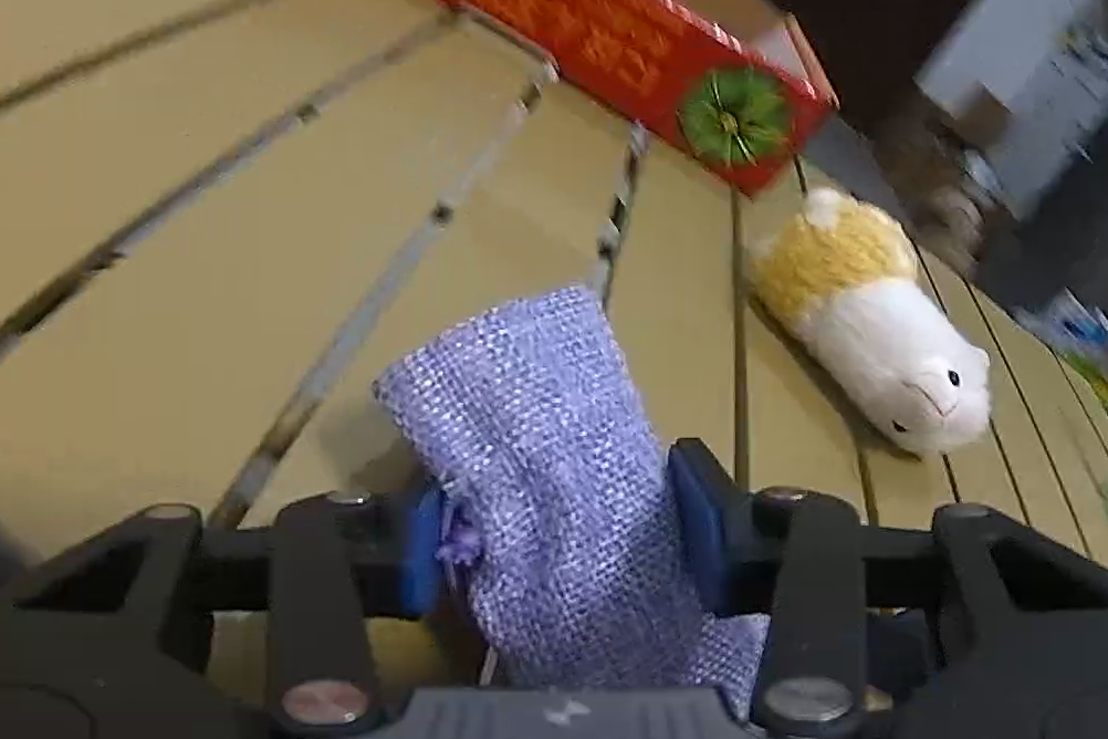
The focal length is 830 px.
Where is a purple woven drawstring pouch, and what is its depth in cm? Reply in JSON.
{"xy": [520, 407], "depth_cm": 14.6}
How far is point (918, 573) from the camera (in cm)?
9.2
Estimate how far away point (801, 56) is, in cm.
50.6
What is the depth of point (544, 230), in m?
0.294
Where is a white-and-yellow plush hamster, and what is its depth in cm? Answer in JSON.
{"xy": [839, 272], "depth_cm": 30.7}
